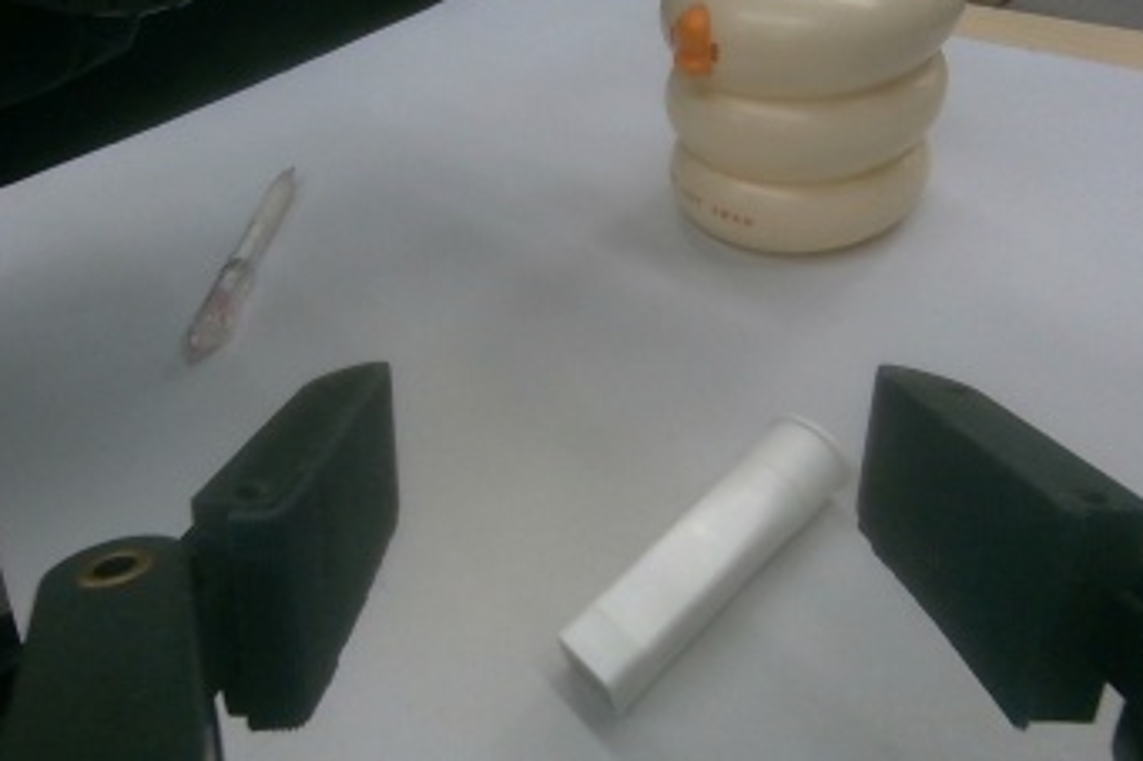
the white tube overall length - 88 millimeters
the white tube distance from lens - 179 millimeters
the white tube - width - 22 millimeters
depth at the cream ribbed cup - 239 millimeters
